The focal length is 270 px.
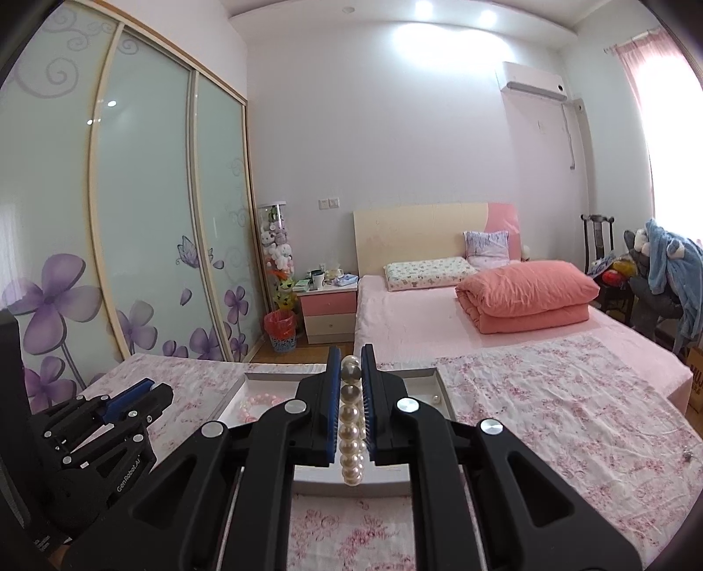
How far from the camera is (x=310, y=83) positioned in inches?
77.72

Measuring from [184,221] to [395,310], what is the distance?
53.36 inches

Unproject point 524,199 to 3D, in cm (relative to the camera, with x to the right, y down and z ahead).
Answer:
(165.2, -81.9, 210.9)

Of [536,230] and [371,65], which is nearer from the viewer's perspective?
[371,65]

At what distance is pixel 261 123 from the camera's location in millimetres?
2094

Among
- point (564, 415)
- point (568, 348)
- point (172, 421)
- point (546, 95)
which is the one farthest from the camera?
point (546, 95)

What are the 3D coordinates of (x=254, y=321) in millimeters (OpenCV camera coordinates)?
(-817, 305, 2174)

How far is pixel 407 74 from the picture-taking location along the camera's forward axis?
1898 mm

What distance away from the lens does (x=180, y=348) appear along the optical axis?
124.9cm

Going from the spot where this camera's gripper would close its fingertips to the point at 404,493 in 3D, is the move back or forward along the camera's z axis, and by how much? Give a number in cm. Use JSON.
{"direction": "forward", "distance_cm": 8.4}

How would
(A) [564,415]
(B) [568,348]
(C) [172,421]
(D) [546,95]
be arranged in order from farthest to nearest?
(D) [546,95]
(B) [568,348]
(C) [172,421]
(A) [564,415]

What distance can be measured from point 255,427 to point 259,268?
2.43 metres

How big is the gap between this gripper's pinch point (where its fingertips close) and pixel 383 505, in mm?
208

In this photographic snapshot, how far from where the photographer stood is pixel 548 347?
0.43m

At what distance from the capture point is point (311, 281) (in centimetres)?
222.1

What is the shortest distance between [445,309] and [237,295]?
147.7cm

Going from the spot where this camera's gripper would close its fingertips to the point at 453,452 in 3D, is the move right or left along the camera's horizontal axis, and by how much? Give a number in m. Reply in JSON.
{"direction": "right", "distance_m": 0.025}

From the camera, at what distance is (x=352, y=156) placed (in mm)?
2145

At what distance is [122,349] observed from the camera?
0.78 m

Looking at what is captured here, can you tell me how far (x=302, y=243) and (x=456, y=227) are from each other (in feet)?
4.42

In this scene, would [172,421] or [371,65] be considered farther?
[371,65]

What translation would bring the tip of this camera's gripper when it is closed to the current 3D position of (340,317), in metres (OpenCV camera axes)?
(-0.082, 0.218, 1.979)

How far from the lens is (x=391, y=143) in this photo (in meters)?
2.09

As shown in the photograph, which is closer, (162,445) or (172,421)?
(162,445)

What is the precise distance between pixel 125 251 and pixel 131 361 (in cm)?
66.6

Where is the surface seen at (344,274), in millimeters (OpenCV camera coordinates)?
(-59, -93, 2330)

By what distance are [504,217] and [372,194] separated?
3.933 feet
